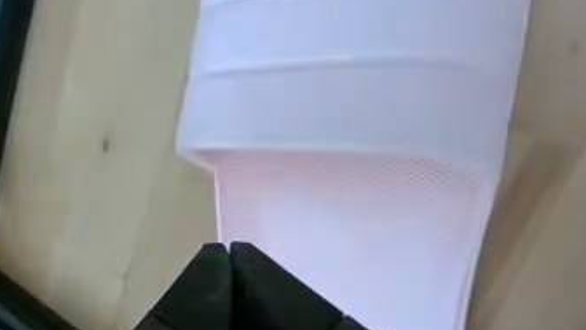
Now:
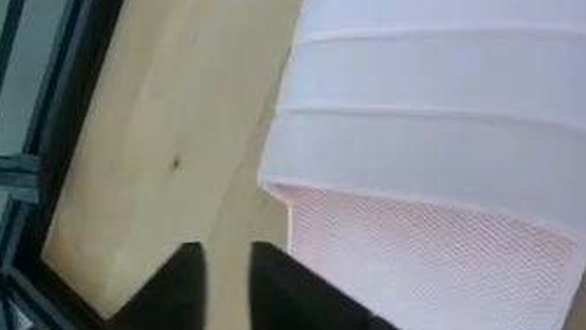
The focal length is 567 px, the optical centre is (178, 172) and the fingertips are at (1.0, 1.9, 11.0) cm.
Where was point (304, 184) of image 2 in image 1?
[223, 147]
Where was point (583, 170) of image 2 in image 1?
[476, 104]
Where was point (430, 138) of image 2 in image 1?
[334, 88]
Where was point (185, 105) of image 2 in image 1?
[110, 85]
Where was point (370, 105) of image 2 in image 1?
[276, 60]
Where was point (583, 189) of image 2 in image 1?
[478, 123]
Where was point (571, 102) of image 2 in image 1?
[460, 39]
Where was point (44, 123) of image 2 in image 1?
out of view
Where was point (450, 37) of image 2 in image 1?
out of view
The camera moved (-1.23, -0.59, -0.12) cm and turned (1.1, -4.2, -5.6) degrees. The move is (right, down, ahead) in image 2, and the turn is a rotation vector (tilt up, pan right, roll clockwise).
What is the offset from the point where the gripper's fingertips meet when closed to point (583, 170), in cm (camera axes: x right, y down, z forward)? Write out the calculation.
Same point in image 1: (476, 104)
Lens distortion: small
With the camera's turn undone = (476, 104) rotated by (-1.1, 4.2, 5.6) degrees = (536, 145)
Shift in x = 536 - 583 = -47 px
Pixels from centre = 536 - 178 = 358 px
Depth = (focal length * move right - pixels from centre * move ahead) / shift = (567 * (-1.23) - 358 * (-0.12)) / (-47) = (-697.41 - (-42.96)) / (-47) = -654.45 / (-47) = 13.9 cm
Right of the camera: about 10.1 cm
Down from the camera: about -0.1 cm
From the fingertips = (right, down, depth) - fingertips = (10.1, -0.1, 13.9) - (1.0, 1.9, 11.0) = (9.1, -2.0, 2.9) cm
Between the fingers? no
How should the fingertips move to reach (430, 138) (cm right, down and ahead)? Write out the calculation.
Same point in image 1: (334, 88)
Lens distortion: small
With the camera's turn undone = (334, 88) rotated by (-1.1, 4.2, 5.6) degrees = (386, 115)
Shift in x = 386 - 430 = -44 px
Pixels from centre = 386 - 178 = 208 px
Depth = (focal length * move right - pixels from centre * move ahead) / shift = (567 * (-1.23) - 208 * (-0.12)) / (-44) = (-697.41 - (-24.96)) / (-44) = -672.45 / (-44) = 15.3 cm
Right of the camera = (x - centre x) * depth / focal length = (430 - 178) * 15.3 / 567 = 6.8 cm
Down from the camera = (y - centre y) * depth / focal length = (138 - 172) * 15.3 / 567 = -0.9 cm
From the fingertips = (right, down, depth) - fingertips = (6.8, -0.9, 15.3) - (1.0, 1.9, 11.0) = (5.8, -2.8, 4.3) cm
Between the fingers? no
